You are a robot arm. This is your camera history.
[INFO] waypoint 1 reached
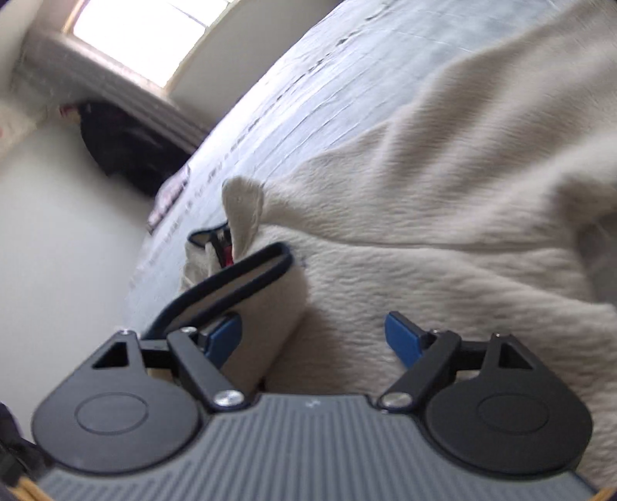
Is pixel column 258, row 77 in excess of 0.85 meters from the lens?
Yes.

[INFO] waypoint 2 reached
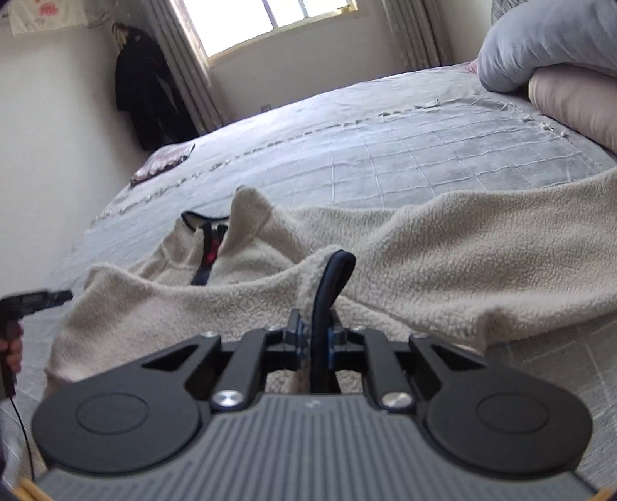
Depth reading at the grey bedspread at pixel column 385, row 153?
About 0.481 meters.

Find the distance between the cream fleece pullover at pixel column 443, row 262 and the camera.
About 0.236 meters.

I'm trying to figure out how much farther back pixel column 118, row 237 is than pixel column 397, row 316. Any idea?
About 0.420 meters.

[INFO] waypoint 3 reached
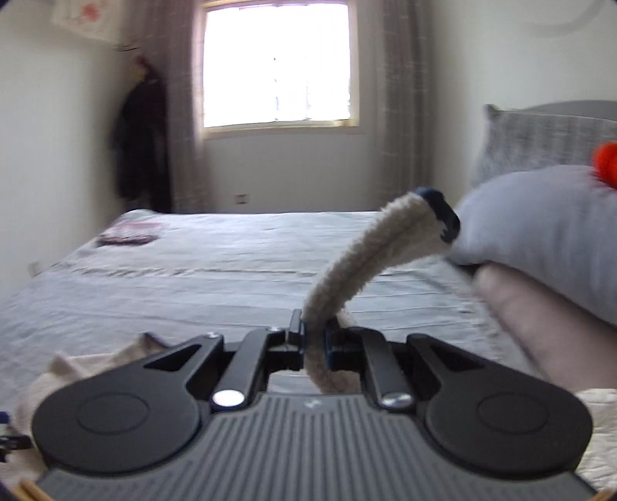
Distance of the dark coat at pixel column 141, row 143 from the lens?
About 1.812 meters.

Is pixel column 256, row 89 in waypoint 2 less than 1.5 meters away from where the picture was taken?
No.

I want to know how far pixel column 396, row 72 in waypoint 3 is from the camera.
About 1.846 meters.

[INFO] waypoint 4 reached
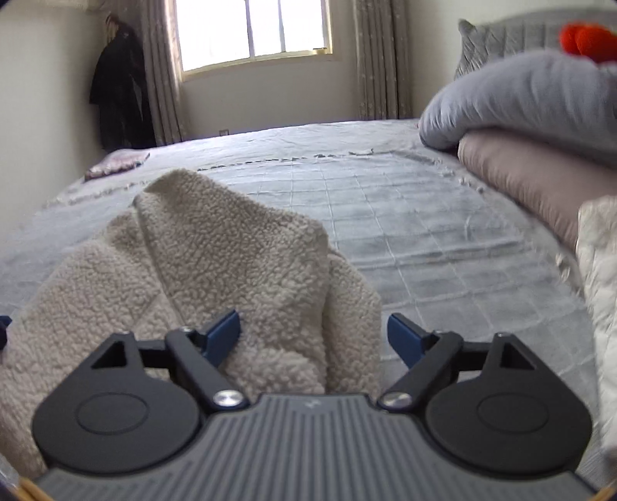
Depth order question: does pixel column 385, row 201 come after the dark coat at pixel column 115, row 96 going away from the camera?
No.

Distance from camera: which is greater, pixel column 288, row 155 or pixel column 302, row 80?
Pixel column 302, row 80.

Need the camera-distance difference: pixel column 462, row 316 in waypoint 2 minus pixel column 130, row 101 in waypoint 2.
About -1.449 meters.

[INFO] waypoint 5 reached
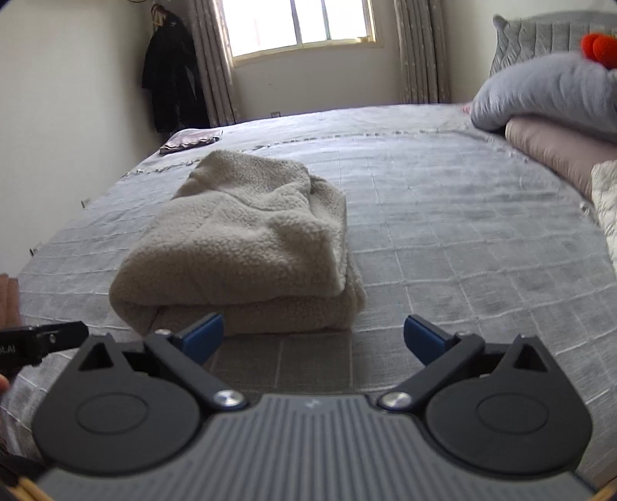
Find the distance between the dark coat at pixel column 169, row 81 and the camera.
About 1.783 meters.

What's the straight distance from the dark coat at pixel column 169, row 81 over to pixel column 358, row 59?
About 1.580 meters.

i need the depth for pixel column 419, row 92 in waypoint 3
About 1.941 meters.

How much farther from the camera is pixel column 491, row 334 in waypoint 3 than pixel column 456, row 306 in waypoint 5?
0.209 meters.

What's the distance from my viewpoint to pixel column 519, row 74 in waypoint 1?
About 0.139 meters.

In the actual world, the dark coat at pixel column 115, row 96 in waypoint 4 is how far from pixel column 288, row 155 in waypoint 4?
About 1.844 meters.

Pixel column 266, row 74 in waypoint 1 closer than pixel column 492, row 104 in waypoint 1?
No.

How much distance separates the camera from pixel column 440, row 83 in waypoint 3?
About 1.811 meters.

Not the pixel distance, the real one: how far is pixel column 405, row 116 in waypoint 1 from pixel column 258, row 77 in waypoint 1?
About 2.140 meters.

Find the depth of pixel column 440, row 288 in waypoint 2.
About 0.222 meters.

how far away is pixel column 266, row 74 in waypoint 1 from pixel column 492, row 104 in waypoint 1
About 1.149 meters.

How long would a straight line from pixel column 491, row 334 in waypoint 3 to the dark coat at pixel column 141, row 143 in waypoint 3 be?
About 2.369 meters.

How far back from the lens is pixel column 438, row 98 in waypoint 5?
About 2.084 meters.

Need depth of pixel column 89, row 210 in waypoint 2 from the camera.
About 1.389 meters.

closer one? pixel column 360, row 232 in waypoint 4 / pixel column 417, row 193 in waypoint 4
Pixel column 360, row 232 in waypoint 4.

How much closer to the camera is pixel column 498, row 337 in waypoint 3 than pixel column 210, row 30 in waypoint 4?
1.317 meters.

